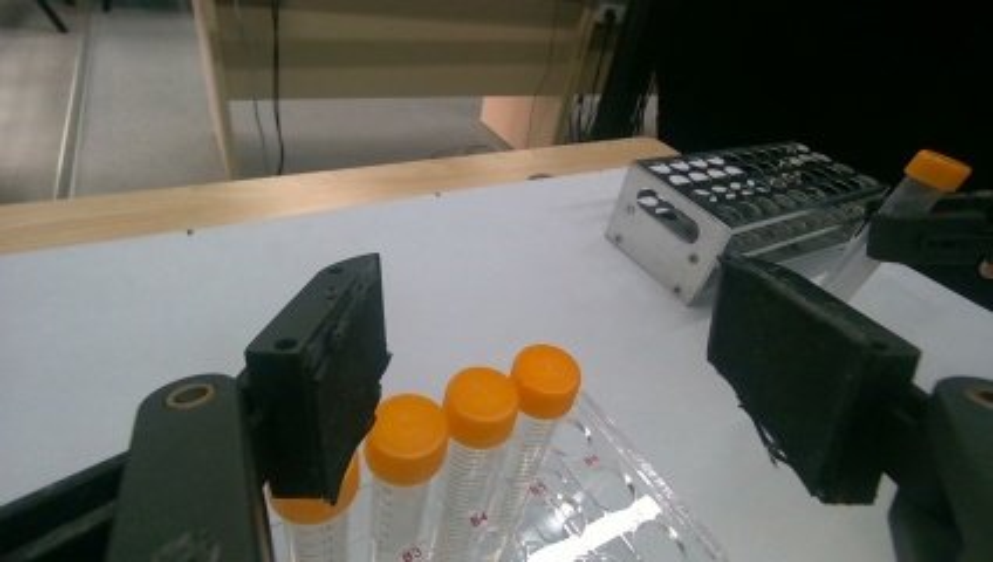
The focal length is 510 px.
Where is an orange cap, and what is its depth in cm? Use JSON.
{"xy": [408, 436], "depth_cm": 12.5}
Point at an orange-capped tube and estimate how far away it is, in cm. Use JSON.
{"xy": [314, 521], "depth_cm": 9.5}
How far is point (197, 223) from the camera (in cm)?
40.4
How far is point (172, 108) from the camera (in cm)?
203.3
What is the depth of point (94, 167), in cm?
161.7
